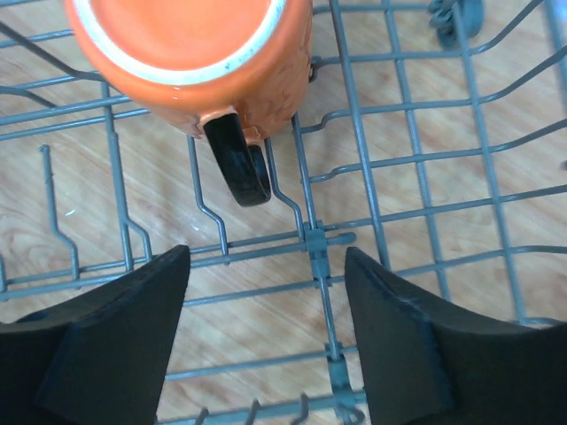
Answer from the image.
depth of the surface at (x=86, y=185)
The depth is 235 mm.
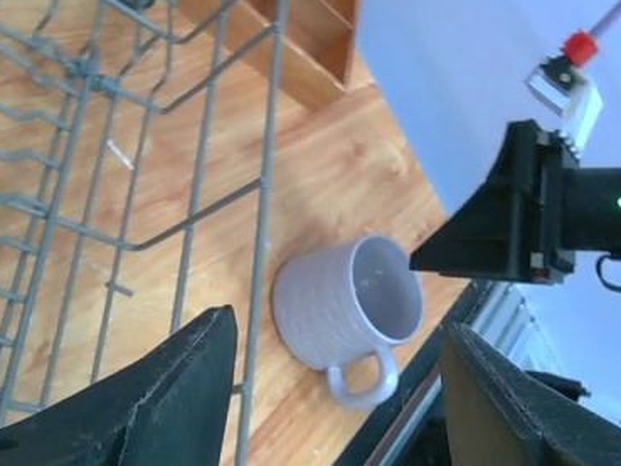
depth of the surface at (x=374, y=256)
The depth is 554 mm.
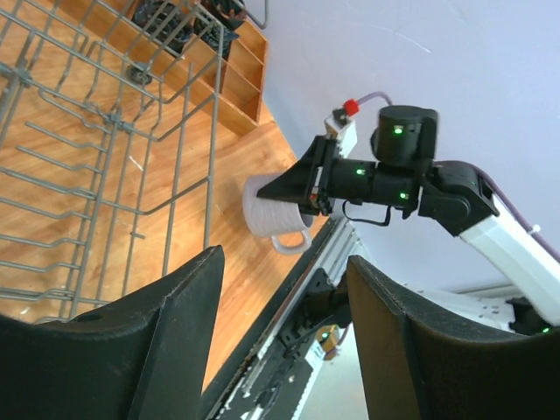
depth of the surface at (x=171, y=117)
The depth is 542 mm.
